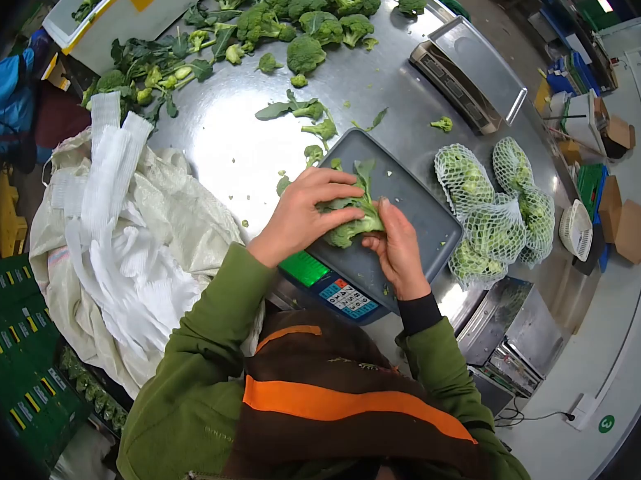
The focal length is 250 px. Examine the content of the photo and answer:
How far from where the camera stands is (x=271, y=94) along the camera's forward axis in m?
0.540

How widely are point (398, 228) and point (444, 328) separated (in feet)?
0.552

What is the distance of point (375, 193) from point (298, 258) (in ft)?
0.662

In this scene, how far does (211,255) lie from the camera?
0.460 meters

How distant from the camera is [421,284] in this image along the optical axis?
34.5cm

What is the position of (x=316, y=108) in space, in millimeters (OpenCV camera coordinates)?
(-13, -298, 520)

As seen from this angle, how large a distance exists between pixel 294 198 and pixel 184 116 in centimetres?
45.7

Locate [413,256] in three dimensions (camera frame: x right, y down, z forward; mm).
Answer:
(134, 25, 348)

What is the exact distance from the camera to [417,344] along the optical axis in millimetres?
331

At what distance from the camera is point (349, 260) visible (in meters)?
0.473

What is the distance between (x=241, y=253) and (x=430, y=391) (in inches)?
13.90

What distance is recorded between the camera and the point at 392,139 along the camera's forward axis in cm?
58.6

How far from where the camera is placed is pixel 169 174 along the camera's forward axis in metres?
0.435

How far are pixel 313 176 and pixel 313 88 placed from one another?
1.222ft

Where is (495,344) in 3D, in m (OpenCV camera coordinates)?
(0.464, 0.291, 0.518)

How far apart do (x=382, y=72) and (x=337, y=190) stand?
1.620 ft

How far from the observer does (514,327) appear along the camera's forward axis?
50.3 cm

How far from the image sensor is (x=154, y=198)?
405 millimetres
